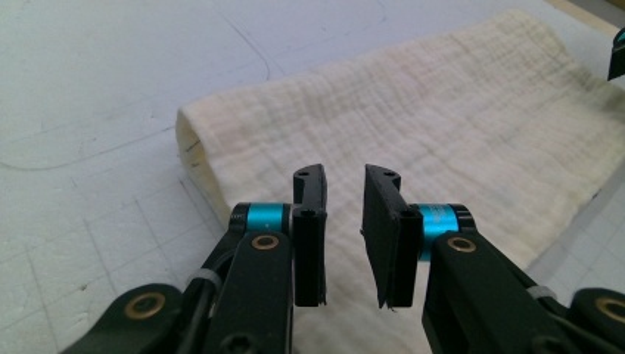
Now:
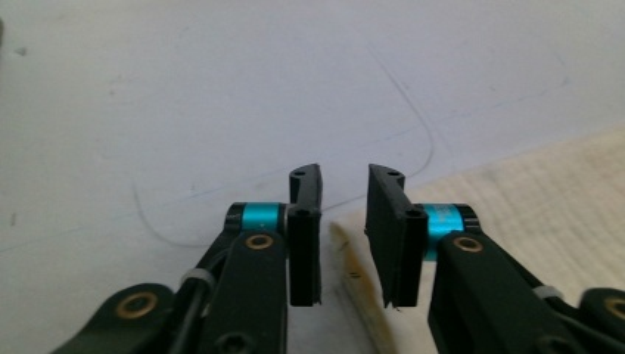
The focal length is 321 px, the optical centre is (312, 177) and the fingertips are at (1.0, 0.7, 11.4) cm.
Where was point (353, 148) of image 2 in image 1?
[199, 81]
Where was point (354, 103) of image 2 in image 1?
[200, 49]
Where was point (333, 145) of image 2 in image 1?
[181, 80]
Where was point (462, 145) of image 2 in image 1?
[295, 70]
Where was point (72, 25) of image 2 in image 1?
out of view
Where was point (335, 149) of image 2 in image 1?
[182, 83]
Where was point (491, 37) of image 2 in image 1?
out of view
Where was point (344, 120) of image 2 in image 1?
[191, 61]
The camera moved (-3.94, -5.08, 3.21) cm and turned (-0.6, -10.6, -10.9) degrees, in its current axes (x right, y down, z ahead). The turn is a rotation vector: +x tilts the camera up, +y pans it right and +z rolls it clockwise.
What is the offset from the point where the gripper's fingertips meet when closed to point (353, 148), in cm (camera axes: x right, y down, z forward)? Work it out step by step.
Match in image 1: (199, 81)
Lens distortion: small
With the camera's turn undone = (199, 81) rotated by (0.6, 10.6, 10.9) degrees = (281, 68)
Shift in y = 68 - 148 = -80 px
Pixels from centre = 68 - 177 = -109 px
Depth = (focal length * move down - pixels from centre * move ahead) / shift = (321 * (-5.08) - (-109) * 3.21) / (-80) = (-1630.68 - (-349.89)) / (-80) = -1280.79 / (-80) = 16.0 cm
Right of the camera = (x - centre x) * depth / focal length = (353 - 312) * 16.0 / 321 = 2.0 cm
Down from the camera = (y - centre y) * depth / focal length = (148 - 177) * 16.0 / 321 = -1.4 cm
Offset = (right, down, depth) - fingertips = (2.0, -1.4, 16.0) - (1.0, 0.7, 11.4) = (1.0, -2.1, 4.6) cm
Would closing now pinch that exact spot? no
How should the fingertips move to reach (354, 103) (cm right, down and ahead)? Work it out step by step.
Match in image 1: (200, 49)
Lens distortion: small
With the camera's turn undone = (200, 49) rotated by (0.6, 10.6, 10.9) degrees = (288, 37)
Shift in x = 288 - 354 = -66 px
Pixels from centre = 288 - 312 = -24 px
Depth = (focal length * move right - pixels from centre * move ahead) / shift = (321 * (-3.94) - (-24) * 3.21) / (-66) = (-1264.74 - (-77.04)) / (-66) = -1187.7 / (-66) = 18.0 cm
Right of the camera = (x - centre x) * depth / focal length = (354 - 312) * 18.0 / 321 = 2.4 cm
Down from the camera = (y - centre y) * depth / focal length = (103 - 177) * 18.0 / 321 = -4.1 cm
Offset = (right, down, depth) - fingertips = (2.4, -4.1, 18.0) - (1.0, 0.7, 11.4) = (1.4, -4.8, 6.6) cm
Would closing now pinch that exact spot? no
